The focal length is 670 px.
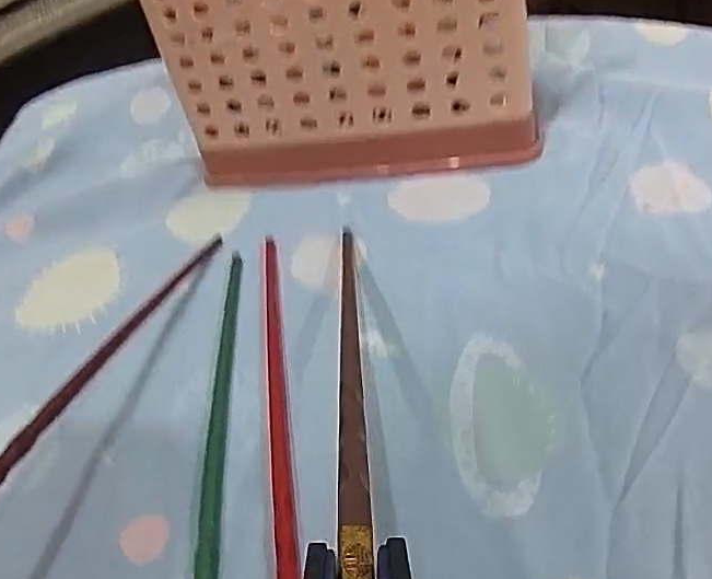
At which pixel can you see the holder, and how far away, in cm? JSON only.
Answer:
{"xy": [342, 67], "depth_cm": 31.3}

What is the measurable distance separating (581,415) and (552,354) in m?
0.03

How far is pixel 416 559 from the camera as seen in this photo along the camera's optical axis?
19.3 centimetres

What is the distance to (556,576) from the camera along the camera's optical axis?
17.9 cm

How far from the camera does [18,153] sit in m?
0.47

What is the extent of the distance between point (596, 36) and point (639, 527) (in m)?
0.31

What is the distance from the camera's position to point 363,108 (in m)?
0.33

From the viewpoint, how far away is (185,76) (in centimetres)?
33.8

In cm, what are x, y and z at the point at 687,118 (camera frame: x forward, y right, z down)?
(32.7, 17.5, -9.7)

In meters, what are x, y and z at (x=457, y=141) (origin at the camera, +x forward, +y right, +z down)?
(0.333, 0.050, -0.075)

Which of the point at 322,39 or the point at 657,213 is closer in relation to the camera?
the point at 657,213

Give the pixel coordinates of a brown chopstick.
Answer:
(351, 384)

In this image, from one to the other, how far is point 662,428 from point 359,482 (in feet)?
0.40

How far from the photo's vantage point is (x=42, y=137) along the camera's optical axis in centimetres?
47.7

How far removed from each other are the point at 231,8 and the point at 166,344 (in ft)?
0.53

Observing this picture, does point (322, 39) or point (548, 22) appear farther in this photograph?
point (548, 22)

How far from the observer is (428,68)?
309mm

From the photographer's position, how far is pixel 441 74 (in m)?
0.31

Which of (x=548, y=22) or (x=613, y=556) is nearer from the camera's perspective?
(x=613, y=556)
